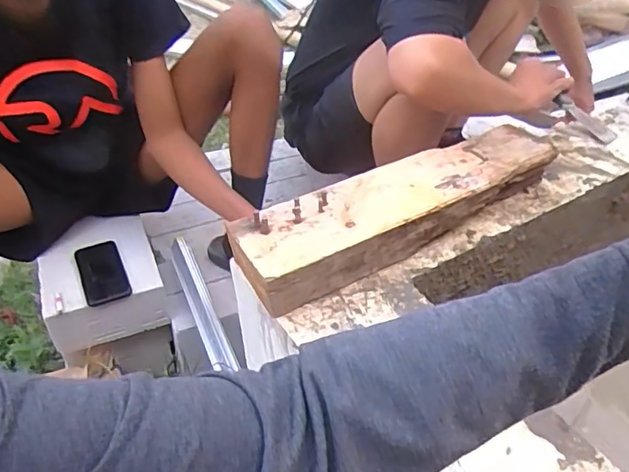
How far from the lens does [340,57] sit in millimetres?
1116

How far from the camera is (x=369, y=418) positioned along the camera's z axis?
28.7 cm

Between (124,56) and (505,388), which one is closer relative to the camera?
(505,388)

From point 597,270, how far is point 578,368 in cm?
5.5

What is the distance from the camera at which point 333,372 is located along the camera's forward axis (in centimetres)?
30.1

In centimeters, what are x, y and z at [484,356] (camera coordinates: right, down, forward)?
(9.2, 6.5, 28.3)

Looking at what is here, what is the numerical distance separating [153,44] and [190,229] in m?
0.44

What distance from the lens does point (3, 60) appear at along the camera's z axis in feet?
2.86

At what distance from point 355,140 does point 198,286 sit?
0.46m

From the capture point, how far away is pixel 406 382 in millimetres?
289

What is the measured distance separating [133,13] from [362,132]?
1.660 feet

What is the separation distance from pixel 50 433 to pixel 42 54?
34.93 inches

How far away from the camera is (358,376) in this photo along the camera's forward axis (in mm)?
295

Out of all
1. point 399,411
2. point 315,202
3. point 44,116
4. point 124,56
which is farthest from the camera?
point 124,56

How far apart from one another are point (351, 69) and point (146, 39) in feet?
1.39

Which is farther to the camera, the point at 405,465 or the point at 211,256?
the point at 211,256

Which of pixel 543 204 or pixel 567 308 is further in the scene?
pixel 543 204

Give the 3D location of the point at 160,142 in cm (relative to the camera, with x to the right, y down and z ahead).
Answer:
(-29.3, -17.9, 99.2)

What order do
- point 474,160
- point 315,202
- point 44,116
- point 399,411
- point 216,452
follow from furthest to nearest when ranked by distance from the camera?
1. point 44,116
2. point 474,160
3. point 315,202
4. point 399,411
5. point 216,452

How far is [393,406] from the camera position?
288 mm

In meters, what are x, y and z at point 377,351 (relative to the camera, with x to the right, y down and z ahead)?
(0.036, 0.067, 0.300)

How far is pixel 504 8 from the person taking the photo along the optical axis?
123.3 centimetres

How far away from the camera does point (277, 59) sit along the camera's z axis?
91.7 cm
